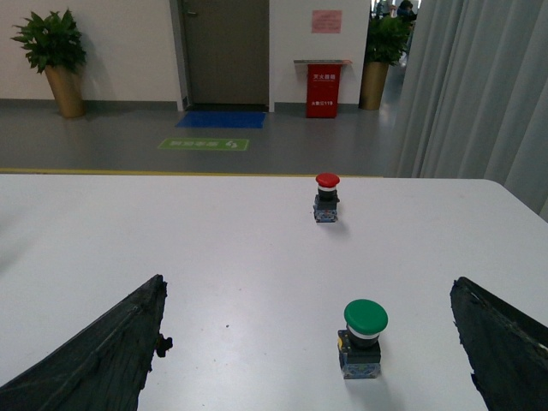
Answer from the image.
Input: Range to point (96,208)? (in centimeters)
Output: About 59.9 centimeters from the camera.
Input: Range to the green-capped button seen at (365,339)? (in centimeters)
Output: About 29.0 centimeters from the camera.
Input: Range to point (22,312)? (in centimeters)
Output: About 39.4 centimeters from the camera.
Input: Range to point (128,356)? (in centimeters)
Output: About 7.8 centimeters from the camera.
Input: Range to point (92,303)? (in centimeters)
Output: About 40.5 centimeters from the camera.
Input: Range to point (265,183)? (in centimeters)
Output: About 67.5 centimeters from the camera.
